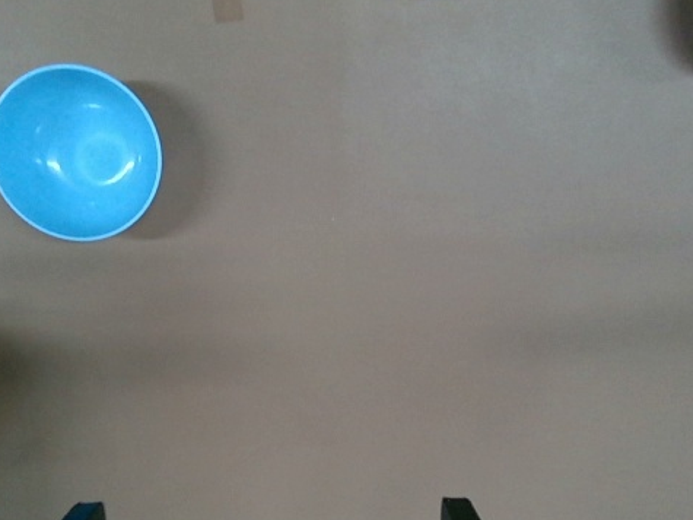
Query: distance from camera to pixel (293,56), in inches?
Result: 19.4 inches.
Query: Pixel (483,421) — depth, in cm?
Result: 57.7 centimetres.
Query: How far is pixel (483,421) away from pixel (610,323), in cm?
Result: 15.8 centimetres.
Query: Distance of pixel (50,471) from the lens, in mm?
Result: 540 millimetres.
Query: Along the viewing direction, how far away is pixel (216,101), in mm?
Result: 493 millimetres.
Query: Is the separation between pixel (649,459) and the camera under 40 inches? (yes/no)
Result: Yes.
